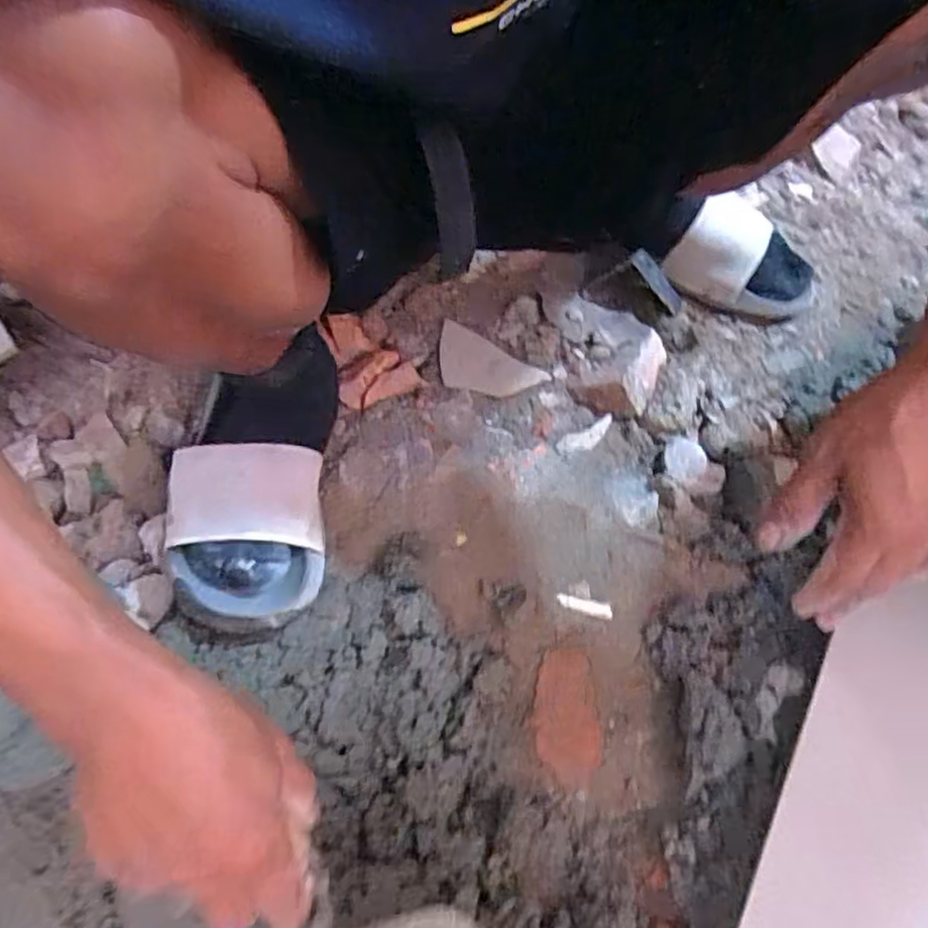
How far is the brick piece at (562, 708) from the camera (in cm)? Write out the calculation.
Opposite edges: (552, 648), (579, 788)
Real span ≈ 9.8 cm
Apparent span = √((579 - 552)² + (788 - 648)²) = 143 px
Focal length ≈ 680 px
Distance = focal length · real span / apparent span = 680 · 9.8 / 143 = 46.6 cm
